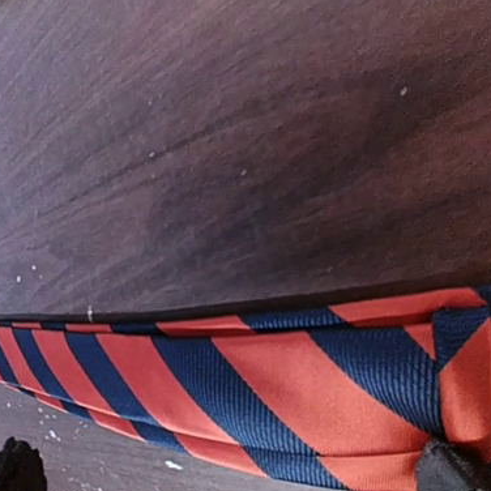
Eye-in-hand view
> So the gripper's too close to the fabric at x=329, y=397 — which way should it move in the image, up or down?
A: down B: up
A
> In image terms, is the needed movement of the fabric at x=329, y=397 to the left or to the right to align it with the gripper?
A: left B: right
A
